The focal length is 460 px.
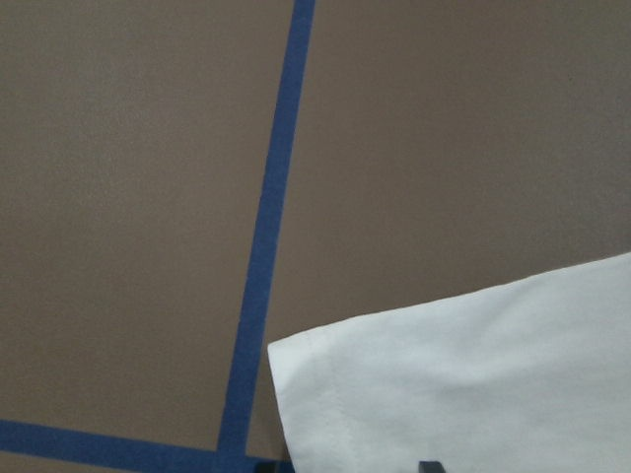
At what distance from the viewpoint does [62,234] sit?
0.613 ft

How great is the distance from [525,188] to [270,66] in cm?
12.3

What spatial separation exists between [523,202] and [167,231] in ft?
0.47

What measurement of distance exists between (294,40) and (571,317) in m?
0.17

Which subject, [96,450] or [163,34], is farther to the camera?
[163,34]

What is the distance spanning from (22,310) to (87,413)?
0.160 feet

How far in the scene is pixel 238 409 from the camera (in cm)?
16.3

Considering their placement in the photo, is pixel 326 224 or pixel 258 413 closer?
pixel 258 413

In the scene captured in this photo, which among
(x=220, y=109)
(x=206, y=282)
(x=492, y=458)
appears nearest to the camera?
(x=492, y=458)

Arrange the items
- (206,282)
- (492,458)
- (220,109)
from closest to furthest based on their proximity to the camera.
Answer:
(492,458), (206,282), (220,109)

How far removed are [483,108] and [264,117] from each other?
96 millimetres

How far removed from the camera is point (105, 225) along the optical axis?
0.19 meters

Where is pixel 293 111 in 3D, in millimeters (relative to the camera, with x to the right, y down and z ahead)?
(-10, -56, 201)

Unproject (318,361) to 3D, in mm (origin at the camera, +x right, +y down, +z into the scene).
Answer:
(1, 43, 163)

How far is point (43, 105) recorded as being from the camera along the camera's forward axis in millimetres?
207

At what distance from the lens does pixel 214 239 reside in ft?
0.60

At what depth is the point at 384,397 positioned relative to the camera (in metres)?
0.16

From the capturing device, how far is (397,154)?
0.19 m

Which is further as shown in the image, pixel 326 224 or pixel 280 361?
pixel 326 224

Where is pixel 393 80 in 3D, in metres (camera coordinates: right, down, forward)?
(0.035, -0.071, 0.206)

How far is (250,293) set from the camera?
0.576ft

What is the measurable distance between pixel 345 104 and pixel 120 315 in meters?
0.13

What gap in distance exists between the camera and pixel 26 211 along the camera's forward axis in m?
0.19
